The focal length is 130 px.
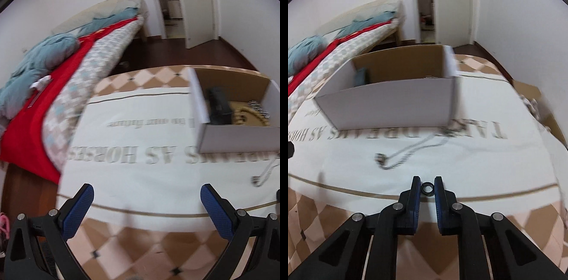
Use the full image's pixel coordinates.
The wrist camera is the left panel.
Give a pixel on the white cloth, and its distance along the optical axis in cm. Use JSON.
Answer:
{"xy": [145, 172], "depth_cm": 18.8}

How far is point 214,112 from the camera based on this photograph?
0.604 feet

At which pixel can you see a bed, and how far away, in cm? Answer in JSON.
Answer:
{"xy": [44, 103], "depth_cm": 30.6}

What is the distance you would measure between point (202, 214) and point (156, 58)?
152.9 cm

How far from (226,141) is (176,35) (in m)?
2.398

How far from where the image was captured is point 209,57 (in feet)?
3.627

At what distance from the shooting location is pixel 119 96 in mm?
296

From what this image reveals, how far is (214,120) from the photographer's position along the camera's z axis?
0.610ft

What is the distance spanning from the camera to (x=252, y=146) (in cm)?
14.4

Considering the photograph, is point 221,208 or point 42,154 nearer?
point 221,208

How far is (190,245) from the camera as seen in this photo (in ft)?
0.389

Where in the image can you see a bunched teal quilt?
[37, 62]

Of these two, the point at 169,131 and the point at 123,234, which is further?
the point at 169,131

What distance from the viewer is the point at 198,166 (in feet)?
0.565

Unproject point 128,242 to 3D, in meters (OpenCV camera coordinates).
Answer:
(-0.018, 0.137, 0.139)

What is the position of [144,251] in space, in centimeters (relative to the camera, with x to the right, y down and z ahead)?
(0.4, 14.5, 12.8)

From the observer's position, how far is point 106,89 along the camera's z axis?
33.0 centimetres

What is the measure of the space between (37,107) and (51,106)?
0.060 metres

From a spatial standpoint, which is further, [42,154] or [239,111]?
[42,154]

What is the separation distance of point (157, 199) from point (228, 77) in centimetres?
23.3
